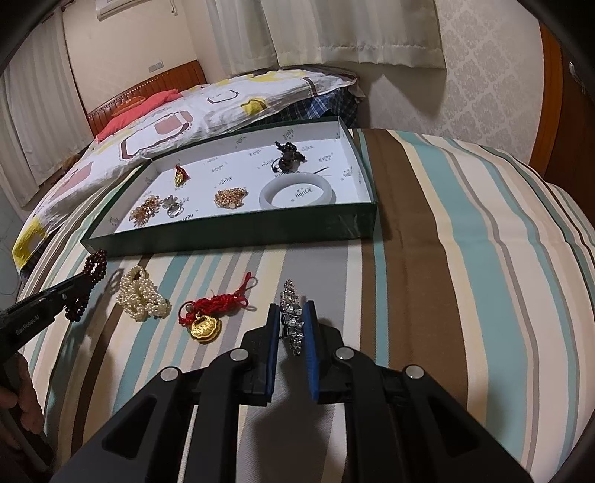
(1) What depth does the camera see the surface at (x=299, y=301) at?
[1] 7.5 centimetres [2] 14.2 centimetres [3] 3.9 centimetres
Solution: 2
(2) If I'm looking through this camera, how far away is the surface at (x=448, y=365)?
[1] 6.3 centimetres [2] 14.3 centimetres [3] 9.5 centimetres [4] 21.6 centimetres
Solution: 3
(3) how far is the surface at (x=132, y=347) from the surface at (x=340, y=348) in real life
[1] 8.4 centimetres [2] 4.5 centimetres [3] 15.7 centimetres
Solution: 3
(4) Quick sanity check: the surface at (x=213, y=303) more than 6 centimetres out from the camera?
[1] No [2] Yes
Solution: 2
